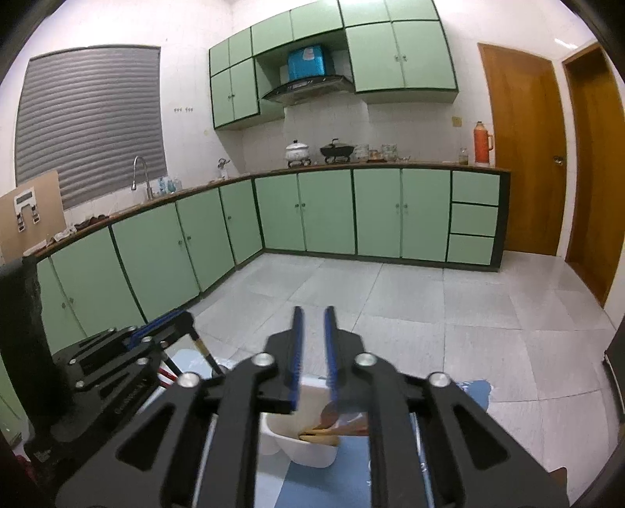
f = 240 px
- farther object (the surface at x=285, y=135 | the surface at x=291, y=280): surface at x=285, y=135
- farther object (the surface at x=169, y=155 | the surface at x=138, y=386): surface at x=169, y=155
- farther object (the surface at x=156, y=124 | the surface at x=283, y=101): surface at x=283, y=101
- true distance the surface at x=138, y=386 to the surface at x=291, y=280 (metres): 1.70
- viewer distance to the surface at x=372, y=222 (metres): 1.78
- straight-line distance the surface at x=285, y=135 to the surface at x=156, y=124 (metres): 1.34
